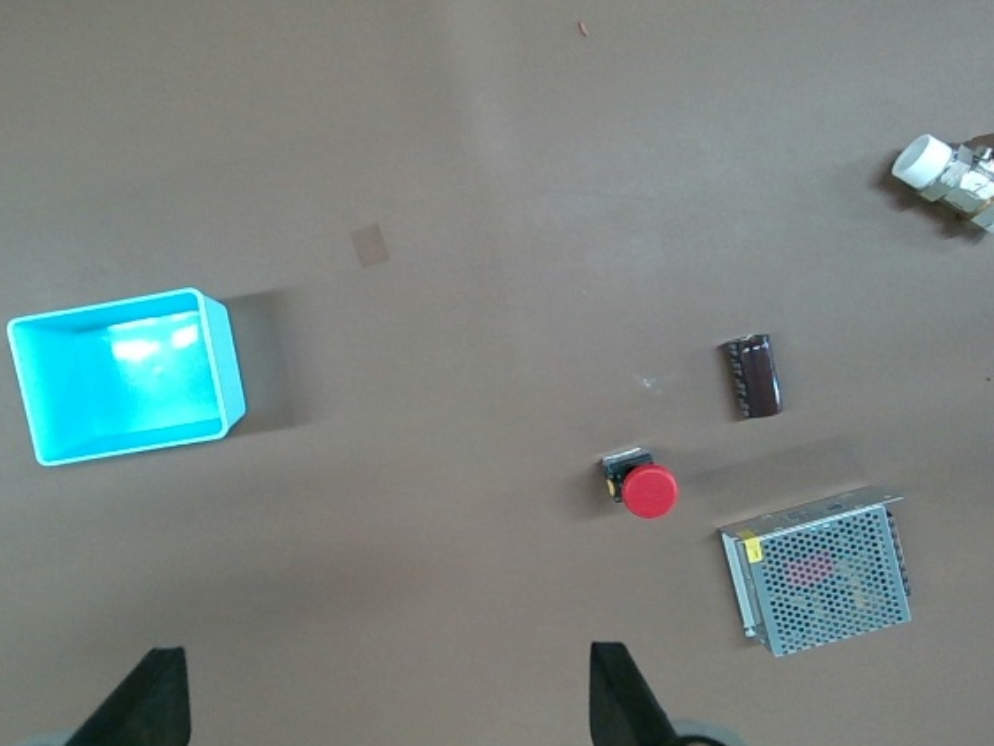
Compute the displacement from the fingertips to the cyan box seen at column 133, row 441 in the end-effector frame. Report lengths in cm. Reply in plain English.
From the current fingertip position, the cyan box is reached by moving 22.3 centimeters to the left, 0.1 centimeters up and 36.0 centimeters forward.
